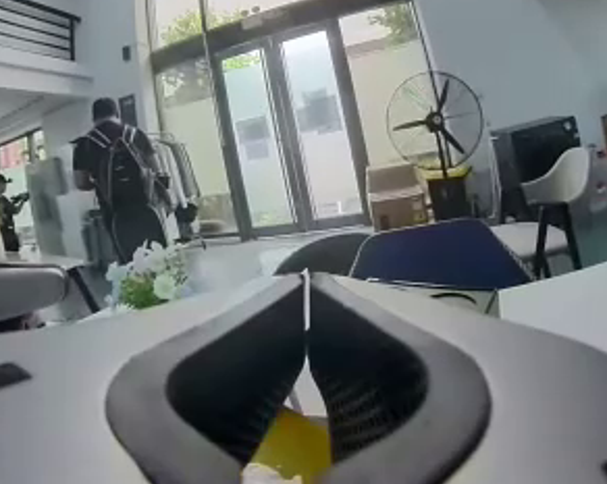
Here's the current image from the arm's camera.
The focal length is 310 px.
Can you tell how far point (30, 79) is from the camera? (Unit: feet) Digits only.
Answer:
9.5
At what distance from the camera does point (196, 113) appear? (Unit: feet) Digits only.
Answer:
12.2
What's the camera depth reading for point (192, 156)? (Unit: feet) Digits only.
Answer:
12.9
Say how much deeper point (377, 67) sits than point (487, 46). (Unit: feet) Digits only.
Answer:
2.0
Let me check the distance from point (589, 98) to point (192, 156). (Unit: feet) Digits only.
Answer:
15.5
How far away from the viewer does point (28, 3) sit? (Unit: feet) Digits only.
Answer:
8.7
